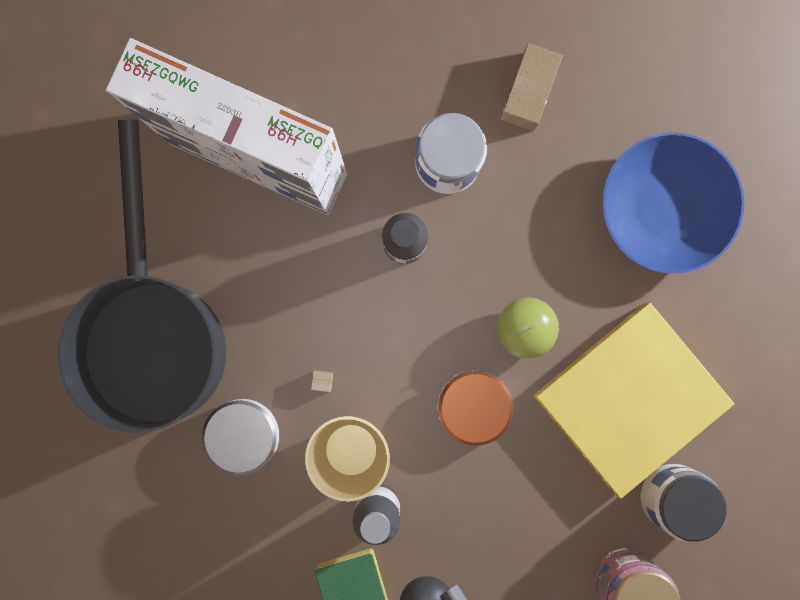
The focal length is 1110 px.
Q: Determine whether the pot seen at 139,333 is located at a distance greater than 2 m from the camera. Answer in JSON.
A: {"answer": false}
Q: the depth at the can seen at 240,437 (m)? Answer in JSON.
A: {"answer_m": 1.3}
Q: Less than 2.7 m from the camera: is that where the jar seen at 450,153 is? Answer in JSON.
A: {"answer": true}
